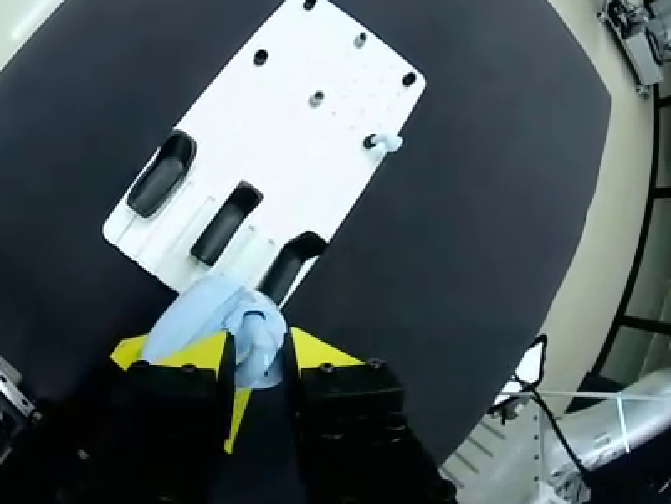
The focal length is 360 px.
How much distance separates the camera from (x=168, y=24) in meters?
0.239

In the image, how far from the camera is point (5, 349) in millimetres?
210

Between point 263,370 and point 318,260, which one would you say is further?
point 318,260

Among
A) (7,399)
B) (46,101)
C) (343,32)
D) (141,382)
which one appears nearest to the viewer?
(141,382)

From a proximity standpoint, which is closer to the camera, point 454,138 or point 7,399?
point 7,399

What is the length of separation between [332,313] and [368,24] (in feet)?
0.921

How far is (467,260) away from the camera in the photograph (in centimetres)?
35.2

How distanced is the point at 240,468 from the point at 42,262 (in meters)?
0.263

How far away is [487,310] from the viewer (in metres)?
0.368

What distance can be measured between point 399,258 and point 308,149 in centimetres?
12.8

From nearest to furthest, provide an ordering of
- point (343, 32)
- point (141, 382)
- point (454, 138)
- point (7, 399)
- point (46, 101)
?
point (141, 382) → point (7, 399) → point (46, 101) → point (343, 32) → point (454, 138)

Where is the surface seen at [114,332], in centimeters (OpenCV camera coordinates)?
(-17.8, 7.3, 24.7)

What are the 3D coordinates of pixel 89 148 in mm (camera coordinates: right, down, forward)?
(-198, -81, 229)

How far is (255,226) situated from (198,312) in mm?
178

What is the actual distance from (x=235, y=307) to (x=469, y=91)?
0.354 meters

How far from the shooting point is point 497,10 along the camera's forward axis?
363 millimetres

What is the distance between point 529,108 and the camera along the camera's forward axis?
37.9 cm

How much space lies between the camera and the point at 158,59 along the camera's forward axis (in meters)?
0.240

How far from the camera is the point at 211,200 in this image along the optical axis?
263 mm

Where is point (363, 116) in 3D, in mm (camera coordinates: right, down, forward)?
(28, -120, 301)

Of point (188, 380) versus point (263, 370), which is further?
point (263, 370)

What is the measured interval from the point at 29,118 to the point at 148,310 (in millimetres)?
204

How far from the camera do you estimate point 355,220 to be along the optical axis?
0.307 m
